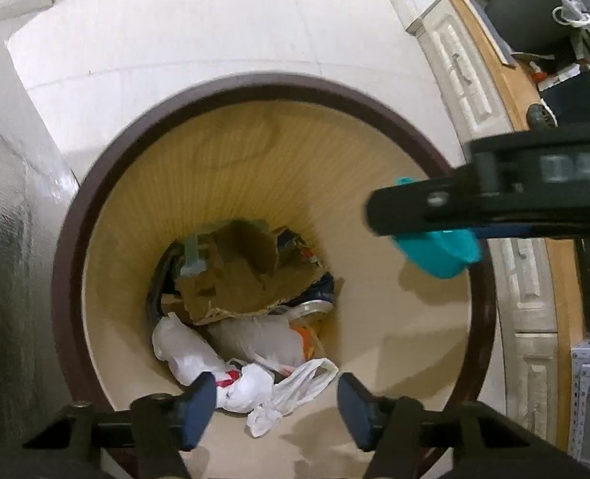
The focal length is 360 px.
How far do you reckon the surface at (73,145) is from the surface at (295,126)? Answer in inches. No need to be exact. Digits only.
23
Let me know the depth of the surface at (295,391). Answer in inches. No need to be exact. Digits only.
11
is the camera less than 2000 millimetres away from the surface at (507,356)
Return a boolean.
True
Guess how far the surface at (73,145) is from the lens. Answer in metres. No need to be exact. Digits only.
0.61
